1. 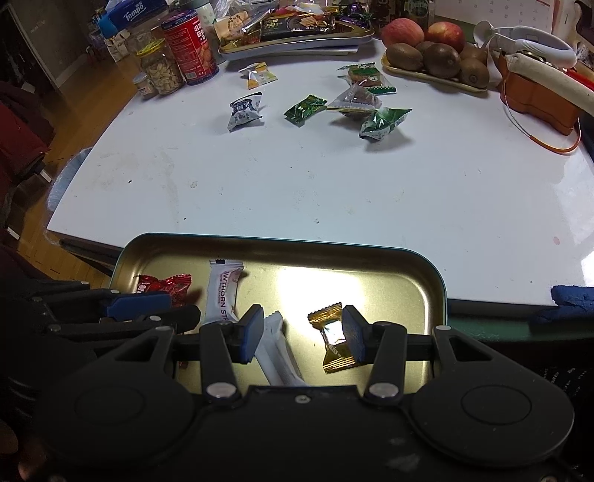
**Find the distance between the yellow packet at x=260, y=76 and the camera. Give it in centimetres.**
The depth is 42.0cm.

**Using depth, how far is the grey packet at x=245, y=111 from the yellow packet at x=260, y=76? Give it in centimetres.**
I'd say 13.2cm.

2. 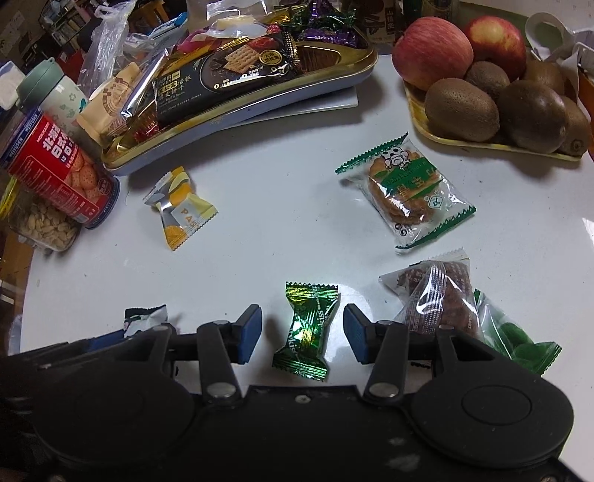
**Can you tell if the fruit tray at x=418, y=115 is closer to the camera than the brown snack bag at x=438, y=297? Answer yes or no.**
no

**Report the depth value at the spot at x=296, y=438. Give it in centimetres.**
Roughly 4.3cm.

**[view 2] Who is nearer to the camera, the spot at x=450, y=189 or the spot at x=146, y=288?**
That's the spot at x=450, y=189.

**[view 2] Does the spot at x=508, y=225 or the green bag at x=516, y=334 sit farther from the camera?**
That would be the spot at x=508, y=225.

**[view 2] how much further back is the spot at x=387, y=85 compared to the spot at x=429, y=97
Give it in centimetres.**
Roughly 6.8cm farther from the camera.

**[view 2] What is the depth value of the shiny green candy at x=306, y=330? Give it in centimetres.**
Approximately 16.1cm.

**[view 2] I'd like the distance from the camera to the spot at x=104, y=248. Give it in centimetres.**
Depth: 25.0cm.

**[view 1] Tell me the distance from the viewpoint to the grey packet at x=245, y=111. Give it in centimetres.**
About 34.8cm from the camera.

